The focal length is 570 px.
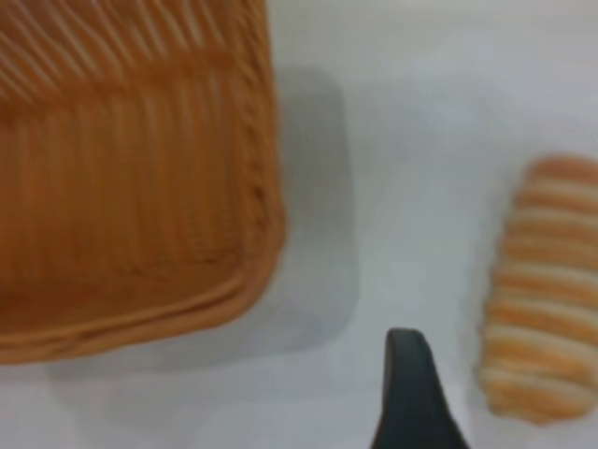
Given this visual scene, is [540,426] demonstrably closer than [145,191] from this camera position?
Yes

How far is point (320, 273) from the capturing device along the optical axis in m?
0.345

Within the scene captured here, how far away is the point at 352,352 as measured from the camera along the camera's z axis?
1.069 ft

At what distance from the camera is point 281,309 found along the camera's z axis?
34.5 centimetres

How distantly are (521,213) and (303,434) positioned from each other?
0.168m

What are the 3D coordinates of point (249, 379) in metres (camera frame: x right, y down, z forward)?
(-0.027, 0.089, 0.339)

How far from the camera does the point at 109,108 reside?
380 millimetres

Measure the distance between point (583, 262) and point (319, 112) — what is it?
187 mm

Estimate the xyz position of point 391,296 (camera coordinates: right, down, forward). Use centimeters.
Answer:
(5.6, 3.9, 32.9)

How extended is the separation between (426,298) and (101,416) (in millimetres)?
214

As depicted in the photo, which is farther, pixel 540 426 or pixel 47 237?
pixel 47 237

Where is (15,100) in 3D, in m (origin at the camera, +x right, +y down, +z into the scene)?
(-0.186, -0.086, 0.382)

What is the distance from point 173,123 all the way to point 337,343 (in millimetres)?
173

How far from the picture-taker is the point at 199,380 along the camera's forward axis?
0.347 metres

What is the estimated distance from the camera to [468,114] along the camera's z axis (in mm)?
351

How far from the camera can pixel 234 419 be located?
335 millimetres

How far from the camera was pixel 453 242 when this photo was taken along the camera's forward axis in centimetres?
32.8

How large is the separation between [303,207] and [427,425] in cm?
27.7

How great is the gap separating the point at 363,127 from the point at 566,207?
0.135m

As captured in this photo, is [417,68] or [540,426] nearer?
[540,426]

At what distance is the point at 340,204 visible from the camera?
1.165 feet
